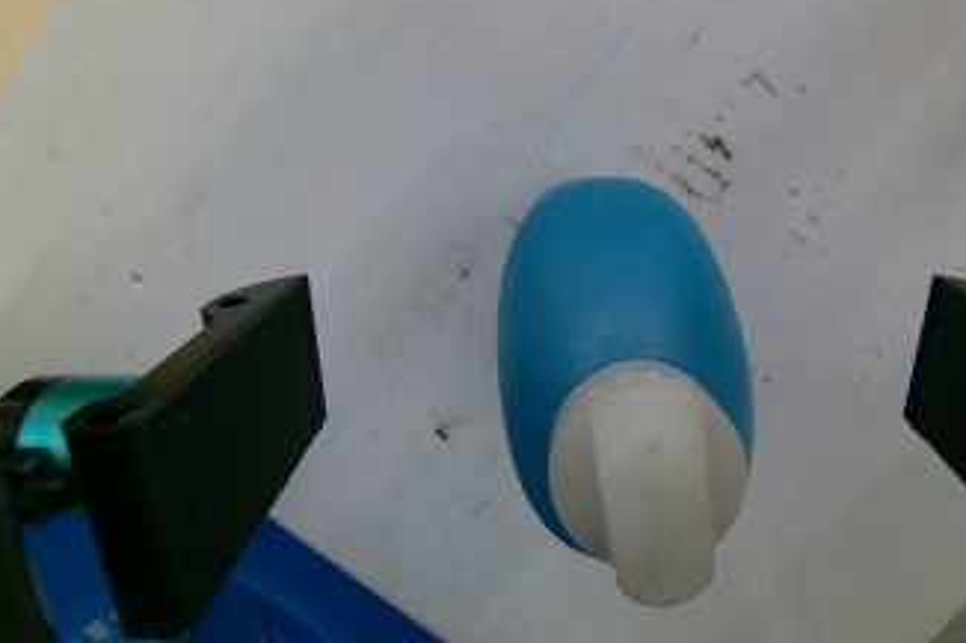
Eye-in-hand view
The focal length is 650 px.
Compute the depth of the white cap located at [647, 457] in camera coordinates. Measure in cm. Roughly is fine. Depth: 10 cm.
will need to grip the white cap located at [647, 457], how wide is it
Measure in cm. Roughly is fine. Roughly 3 cm.
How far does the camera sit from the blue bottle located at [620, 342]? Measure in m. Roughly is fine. Estimated at 0.12 m.
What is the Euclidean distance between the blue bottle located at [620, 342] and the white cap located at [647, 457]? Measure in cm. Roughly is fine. That's roughly 3 cm.
